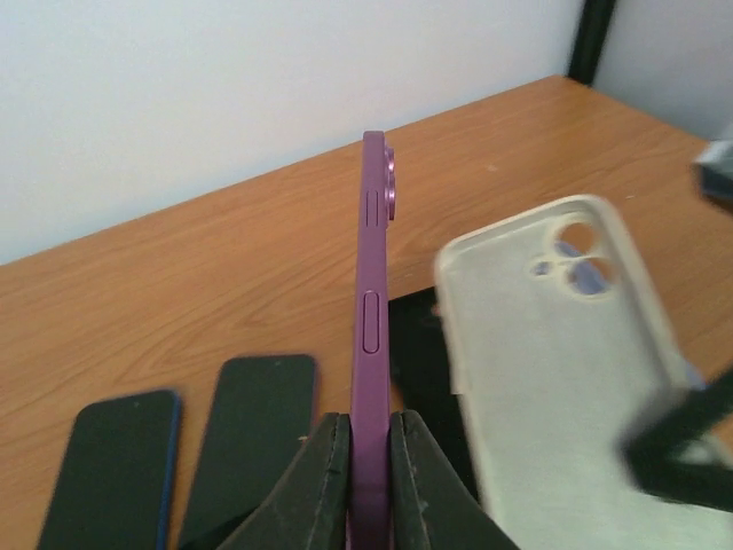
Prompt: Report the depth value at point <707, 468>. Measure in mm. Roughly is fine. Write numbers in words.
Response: one hundred thirty-five millimetres

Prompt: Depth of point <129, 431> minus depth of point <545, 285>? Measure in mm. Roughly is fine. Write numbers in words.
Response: one hundred seven millimetres

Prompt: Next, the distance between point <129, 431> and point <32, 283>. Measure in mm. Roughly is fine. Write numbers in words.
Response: two hundred nineteen millimetres

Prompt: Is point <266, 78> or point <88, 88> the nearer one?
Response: point <88, 88>

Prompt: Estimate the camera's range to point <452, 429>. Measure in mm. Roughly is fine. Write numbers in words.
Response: two hundred seventy-two millimetres

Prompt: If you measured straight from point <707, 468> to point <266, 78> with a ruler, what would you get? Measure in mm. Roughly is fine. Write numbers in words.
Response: four hundred forty-eight millimetres

